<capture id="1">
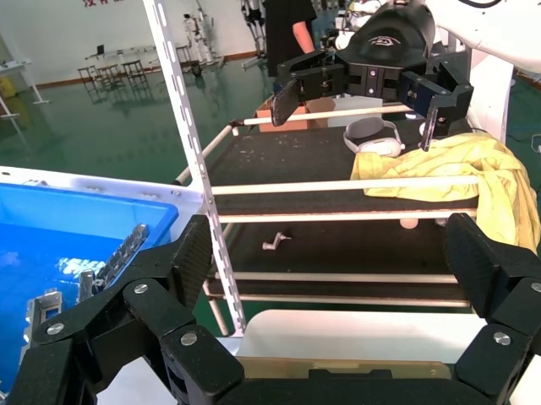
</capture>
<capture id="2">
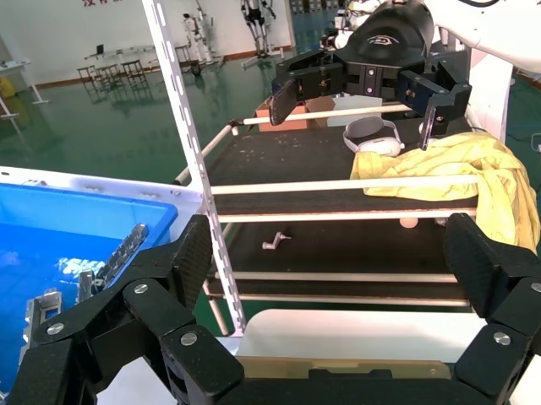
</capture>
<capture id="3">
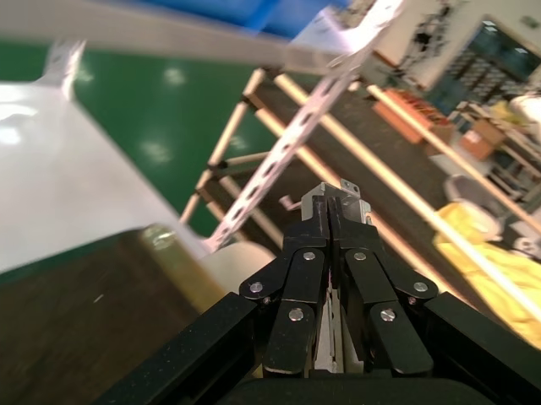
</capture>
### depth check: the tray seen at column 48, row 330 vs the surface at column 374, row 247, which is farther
The tray seen at column 48, row 330 lies farther out.

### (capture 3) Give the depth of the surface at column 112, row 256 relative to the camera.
Roughly 40.4 cm.

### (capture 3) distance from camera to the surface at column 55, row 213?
Approximately 55.1 cm.

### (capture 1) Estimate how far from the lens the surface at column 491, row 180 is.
Maybe 97.6 cm.

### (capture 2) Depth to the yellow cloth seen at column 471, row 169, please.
That's 102.7 cm.

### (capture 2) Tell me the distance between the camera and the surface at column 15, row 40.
Somewhere near 588.7 cm.

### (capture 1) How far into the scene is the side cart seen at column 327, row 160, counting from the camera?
140.8 cm.

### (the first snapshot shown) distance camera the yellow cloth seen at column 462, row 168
It's roughly 104.4 cm from the lens.

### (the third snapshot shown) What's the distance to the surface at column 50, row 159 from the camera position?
Its depth is about 60.6 cm.

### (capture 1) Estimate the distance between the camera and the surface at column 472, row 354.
I'd say 7.5 cm.

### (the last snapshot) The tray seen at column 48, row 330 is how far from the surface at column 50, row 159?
It comes to 36.2 cm.

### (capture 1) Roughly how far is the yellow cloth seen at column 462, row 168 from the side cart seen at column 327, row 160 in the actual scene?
50.8 cm

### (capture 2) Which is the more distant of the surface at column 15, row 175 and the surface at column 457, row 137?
It's the surface at column 457, row 137.

